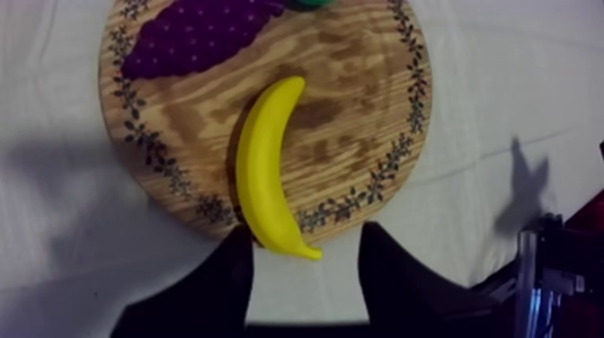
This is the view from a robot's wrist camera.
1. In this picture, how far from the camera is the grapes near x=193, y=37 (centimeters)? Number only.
23.3
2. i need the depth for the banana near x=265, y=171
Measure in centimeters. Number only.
26.4
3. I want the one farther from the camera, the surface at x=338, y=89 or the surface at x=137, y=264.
surface at x=338, y=89
